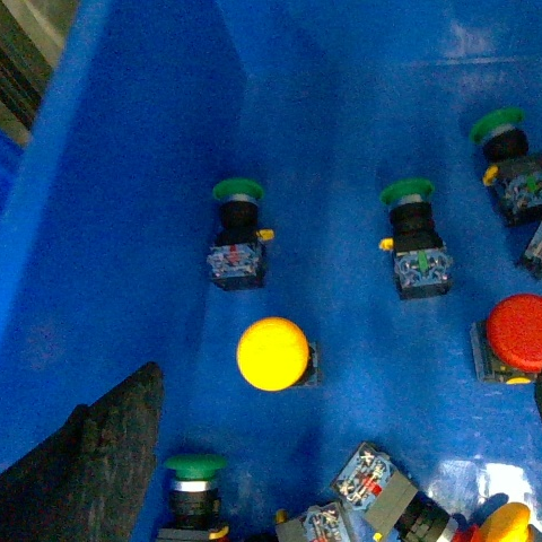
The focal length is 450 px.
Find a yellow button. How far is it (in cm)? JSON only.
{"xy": [274, 353], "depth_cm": 22.8}
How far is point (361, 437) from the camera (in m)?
0.27
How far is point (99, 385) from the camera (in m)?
0.21
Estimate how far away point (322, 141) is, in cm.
36.4
